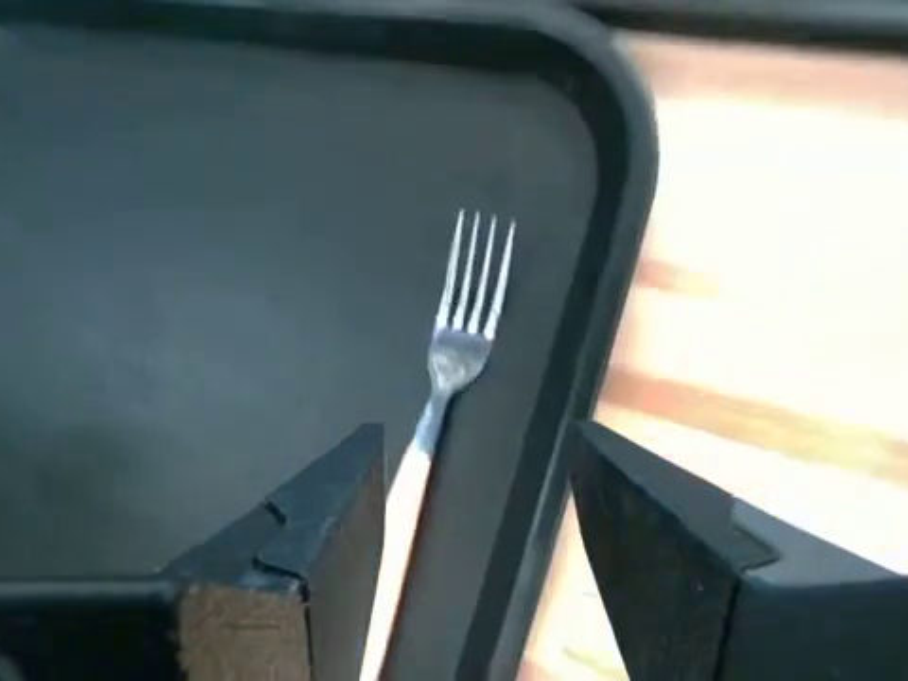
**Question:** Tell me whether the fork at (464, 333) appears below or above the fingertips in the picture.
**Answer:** above

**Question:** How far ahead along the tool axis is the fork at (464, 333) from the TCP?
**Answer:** approximately 12.9 centimeters

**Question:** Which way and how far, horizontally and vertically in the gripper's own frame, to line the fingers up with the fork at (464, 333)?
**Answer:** right 0.4 centimeters, down 2.5 centimeters

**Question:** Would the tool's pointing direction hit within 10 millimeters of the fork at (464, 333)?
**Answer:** no

